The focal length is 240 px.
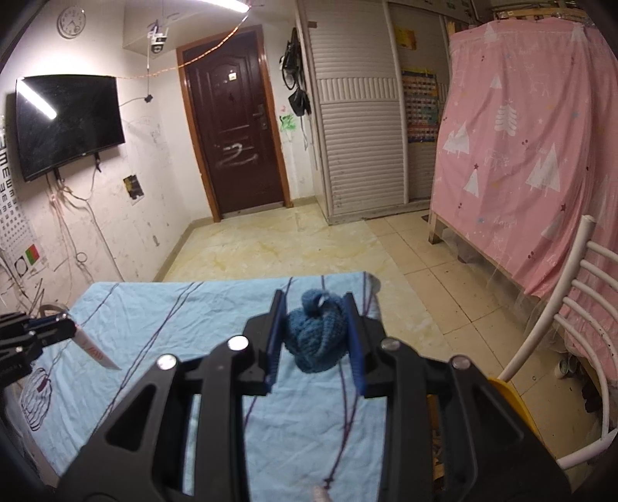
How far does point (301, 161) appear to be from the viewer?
238.0cm

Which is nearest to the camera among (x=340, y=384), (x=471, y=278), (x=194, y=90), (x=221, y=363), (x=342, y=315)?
(x=221, y=363)

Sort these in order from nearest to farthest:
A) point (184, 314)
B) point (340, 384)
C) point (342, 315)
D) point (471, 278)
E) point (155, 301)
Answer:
point (342, 315), point (340, 384), point (184, 314), point (155, 301), point (471, 278)

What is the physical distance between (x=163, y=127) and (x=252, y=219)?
4.759 feet

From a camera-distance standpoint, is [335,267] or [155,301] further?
[335,267]

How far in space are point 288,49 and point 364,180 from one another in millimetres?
1257

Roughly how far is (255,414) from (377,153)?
77.64 inches

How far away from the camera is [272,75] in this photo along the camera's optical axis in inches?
74.17

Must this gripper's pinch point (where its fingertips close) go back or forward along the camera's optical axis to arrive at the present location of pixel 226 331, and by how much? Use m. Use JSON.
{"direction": "forward", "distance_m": 0.121}

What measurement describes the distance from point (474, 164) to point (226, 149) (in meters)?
2.231

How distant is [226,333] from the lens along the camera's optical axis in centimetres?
24.7

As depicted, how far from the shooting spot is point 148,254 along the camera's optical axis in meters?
1.561

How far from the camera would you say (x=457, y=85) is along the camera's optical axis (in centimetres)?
102.1

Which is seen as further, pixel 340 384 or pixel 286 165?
pixel 286 165

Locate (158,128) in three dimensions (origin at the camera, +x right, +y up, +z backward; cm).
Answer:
(-156.3, 117.2, -183.3)

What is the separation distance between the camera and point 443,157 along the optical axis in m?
1.280

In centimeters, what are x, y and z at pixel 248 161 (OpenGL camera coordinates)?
(-67.9, 86.3, -233.3)

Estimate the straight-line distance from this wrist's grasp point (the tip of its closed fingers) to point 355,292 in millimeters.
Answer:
162

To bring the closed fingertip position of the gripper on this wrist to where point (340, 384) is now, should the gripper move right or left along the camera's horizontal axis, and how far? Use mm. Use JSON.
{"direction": "right", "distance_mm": 23}

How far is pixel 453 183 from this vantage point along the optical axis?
123.1 centimetres

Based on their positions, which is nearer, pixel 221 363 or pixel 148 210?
pixel 221 363

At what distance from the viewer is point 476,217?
1081 mm

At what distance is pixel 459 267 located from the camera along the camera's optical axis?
4.426ft

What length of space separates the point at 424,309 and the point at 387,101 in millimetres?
1568

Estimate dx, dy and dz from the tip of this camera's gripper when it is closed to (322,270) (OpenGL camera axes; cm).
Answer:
(6.0, -14.3, -142.5)

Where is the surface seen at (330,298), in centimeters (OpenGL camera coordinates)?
(0.8, -2.6, -10.9)

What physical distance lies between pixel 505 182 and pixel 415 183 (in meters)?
1.199
